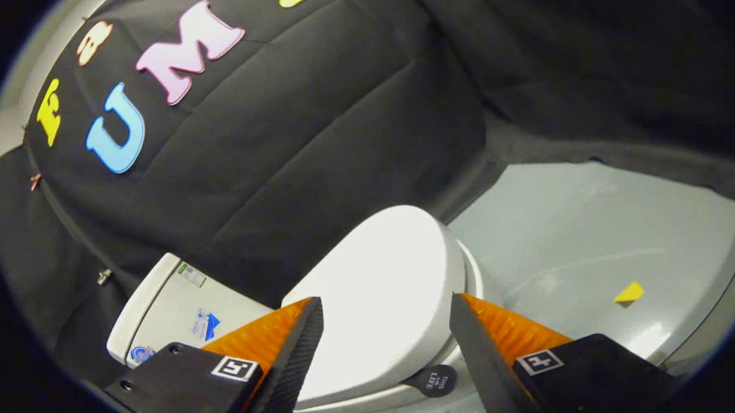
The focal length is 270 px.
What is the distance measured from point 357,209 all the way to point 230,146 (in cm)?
46.2

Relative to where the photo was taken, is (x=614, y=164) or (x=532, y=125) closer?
(x=614, y=164)

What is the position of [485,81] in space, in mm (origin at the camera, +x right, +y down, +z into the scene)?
(378, -460, 733)

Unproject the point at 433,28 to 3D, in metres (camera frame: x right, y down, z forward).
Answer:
(0.199, -0.642, 0.666)

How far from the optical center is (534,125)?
714 mm

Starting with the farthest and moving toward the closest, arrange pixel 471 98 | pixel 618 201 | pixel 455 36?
1. pixel 471 98
2. pixel 455 36
3. pixel 618 201

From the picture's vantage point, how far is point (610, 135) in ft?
1.551

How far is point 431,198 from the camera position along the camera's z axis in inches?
35.81

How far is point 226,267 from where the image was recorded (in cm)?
88.4

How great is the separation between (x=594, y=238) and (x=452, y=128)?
0.580m

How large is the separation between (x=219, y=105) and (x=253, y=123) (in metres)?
0.133

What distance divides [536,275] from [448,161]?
1.713ft

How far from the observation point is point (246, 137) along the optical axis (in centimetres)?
72.8

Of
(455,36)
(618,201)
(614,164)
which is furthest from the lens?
(455,36)

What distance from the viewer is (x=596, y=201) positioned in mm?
466

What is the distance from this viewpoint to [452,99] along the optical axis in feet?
2.543

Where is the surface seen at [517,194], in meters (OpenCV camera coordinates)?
(0.416, -0.036, 0.677)

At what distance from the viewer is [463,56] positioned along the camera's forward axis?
2.312 ft

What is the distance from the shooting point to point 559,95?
1.780 ft

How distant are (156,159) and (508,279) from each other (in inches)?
43.36

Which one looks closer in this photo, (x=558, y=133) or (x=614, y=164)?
(x=614, y=164)

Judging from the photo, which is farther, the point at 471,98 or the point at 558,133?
the point at 471,98

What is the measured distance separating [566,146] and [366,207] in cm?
67.5
